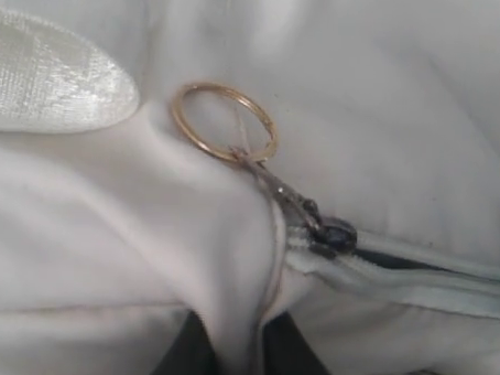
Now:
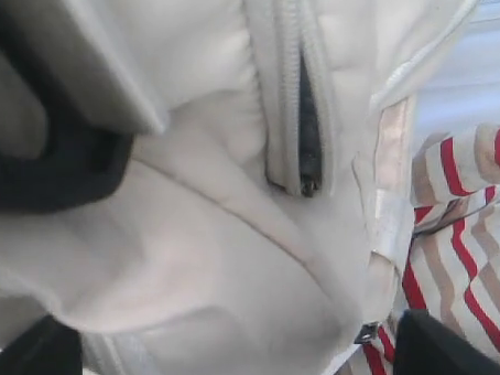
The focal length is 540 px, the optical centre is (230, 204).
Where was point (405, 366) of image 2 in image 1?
on the gripper
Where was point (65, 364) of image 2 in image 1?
on the gripper
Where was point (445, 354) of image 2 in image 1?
on the gripper
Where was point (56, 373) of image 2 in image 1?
on the gripper
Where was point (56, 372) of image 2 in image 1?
on the gripper
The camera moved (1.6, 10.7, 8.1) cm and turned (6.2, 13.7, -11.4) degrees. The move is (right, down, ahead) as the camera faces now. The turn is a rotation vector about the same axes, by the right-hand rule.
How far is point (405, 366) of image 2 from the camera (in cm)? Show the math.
In image 1: it moves with the camera, so can't triangulate
Estimated depth ≈ 11.2 cm
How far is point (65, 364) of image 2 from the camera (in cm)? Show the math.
In image 1: it moves with the camera, so can't triangulate
Estimated depth ≈ 10.7 cm
